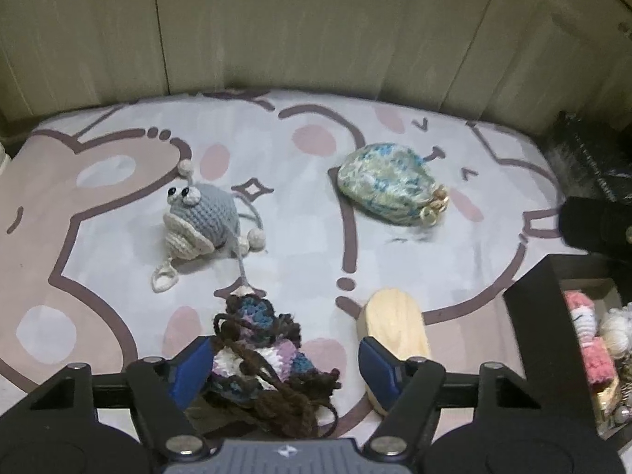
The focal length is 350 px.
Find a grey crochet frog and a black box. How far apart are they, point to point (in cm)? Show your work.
Grey crochet frog: pixel (200, 218), depth ≈ 23.7 cm
Black box: pixel (536, 304), depth ≈ 23.9 cm
Offset across the image ≈ 27.7 cm
Depth offset = 23.9 − 23.7 = 0.2 cm
Total distance = √(offset across the image² + depth offset²) = √(27.7² + 0.2²) = 27.7 cm
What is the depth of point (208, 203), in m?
0.24
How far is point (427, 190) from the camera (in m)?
0.29
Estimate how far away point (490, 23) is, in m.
0.28
